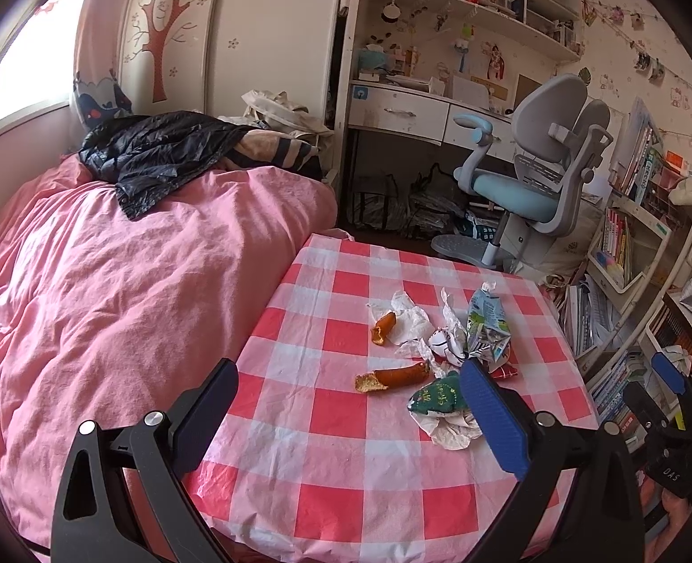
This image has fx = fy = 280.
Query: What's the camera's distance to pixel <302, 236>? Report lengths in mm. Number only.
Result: 520
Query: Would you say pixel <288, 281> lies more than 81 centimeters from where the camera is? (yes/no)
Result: No
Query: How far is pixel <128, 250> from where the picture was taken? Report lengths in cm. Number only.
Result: 32.7
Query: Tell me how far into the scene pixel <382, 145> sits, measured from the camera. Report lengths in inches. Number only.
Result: 59.7
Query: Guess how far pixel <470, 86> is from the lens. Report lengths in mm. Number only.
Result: 1159
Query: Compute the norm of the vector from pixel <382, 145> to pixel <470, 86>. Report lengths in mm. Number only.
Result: 668
